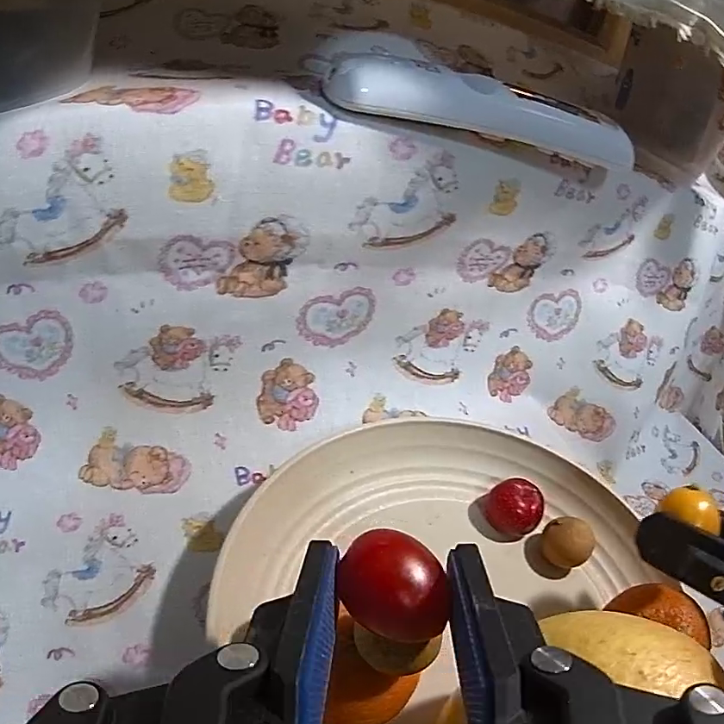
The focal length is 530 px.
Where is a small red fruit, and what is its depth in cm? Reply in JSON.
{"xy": [511, 505], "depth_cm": 21.9}
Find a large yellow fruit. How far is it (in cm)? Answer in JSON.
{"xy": [640, 652], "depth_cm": 10.7}
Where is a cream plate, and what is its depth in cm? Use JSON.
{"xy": [415, 477], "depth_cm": 23.3}
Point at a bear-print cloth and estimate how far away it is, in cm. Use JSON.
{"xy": [9, 361], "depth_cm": 16.9}
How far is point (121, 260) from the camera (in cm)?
16.4
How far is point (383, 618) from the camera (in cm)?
10.8
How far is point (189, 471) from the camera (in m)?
0.22
